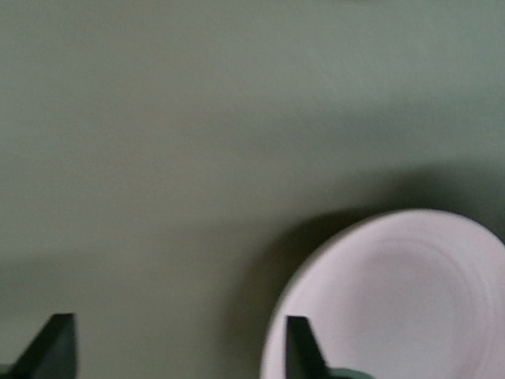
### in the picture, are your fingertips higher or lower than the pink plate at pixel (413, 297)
Lower

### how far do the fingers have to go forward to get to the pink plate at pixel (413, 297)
16.8 centimetres

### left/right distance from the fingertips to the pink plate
Right 15.1 centimetres

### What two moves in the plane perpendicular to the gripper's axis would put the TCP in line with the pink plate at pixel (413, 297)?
Right 15.1 centimetres, down 4.0 centimetres

